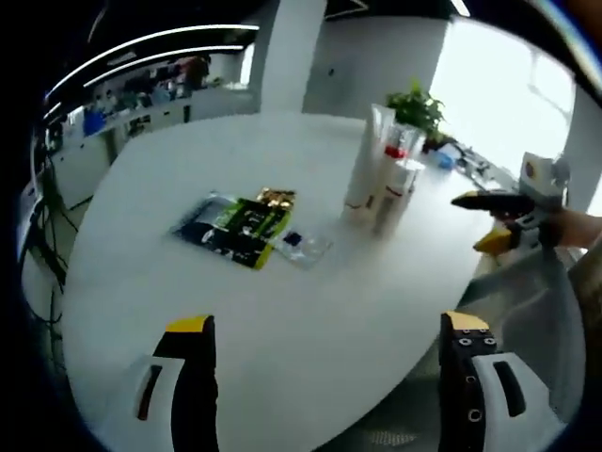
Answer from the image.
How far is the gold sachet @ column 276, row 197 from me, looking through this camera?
33.8 centimeters.
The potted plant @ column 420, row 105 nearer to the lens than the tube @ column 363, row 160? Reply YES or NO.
NO.
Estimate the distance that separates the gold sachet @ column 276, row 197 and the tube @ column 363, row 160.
16.4 centimeters.
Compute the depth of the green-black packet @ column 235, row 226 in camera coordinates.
26.5 centimeters.
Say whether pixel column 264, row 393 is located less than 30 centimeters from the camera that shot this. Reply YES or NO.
YES.
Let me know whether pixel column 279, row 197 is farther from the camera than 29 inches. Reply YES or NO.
NO.
